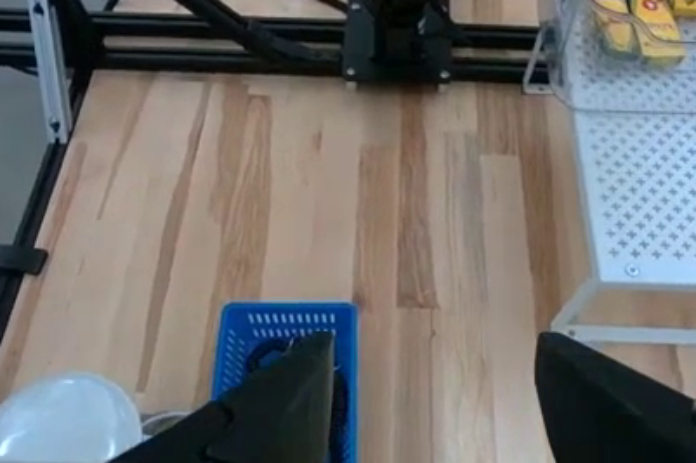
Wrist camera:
Which side of the frame should the blue basket at x=252, y=321 be slid toward to align with the gripper?
A) left
B) right
-> B) right
Does 0.7 metres of forward motion undershoot the blue basket at x=252, y=321, in terms of where the gripper's fingertips end up?
A) No
B) Yes
-> A) No
